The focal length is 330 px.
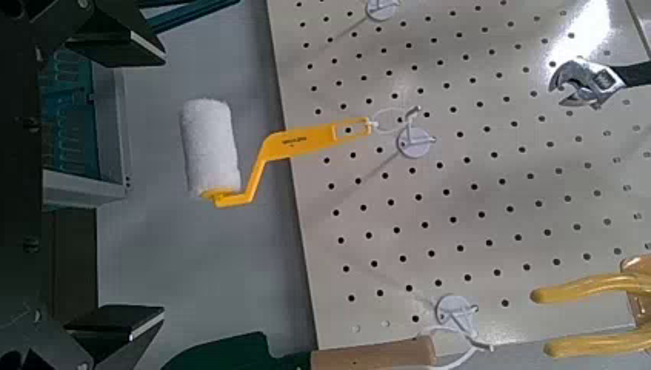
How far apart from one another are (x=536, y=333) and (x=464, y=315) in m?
0.067

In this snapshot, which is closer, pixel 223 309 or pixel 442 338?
pixel 442 338

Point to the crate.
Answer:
(76, 116)

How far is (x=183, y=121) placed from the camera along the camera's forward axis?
27.8 centimetres

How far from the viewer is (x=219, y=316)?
1.230 ft

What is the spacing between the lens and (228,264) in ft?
1.265

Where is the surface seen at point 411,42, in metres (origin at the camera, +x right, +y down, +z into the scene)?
(0.099, -0.165, 0.384)

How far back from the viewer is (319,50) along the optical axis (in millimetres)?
394

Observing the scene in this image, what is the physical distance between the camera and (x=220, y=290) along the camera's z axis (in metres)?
0.380

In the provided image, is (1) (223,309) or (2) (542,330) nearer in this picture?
(2) (542,330)

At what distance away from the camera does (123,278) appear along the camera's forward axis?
1.306 feet

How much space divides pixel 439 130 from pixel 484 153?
52 mm

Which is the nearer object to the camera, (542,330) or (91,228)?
(542,330)

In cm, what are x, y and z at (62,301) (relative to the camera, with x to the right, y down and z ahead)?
(-31.3, 13.8, 39.1)

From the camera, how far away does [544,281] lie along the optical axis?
1.039 ft

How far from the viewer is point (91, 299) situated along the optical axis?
396mm

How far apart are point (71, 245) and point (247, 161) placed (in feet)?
0.782

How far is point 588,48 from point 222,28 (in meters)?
0.444
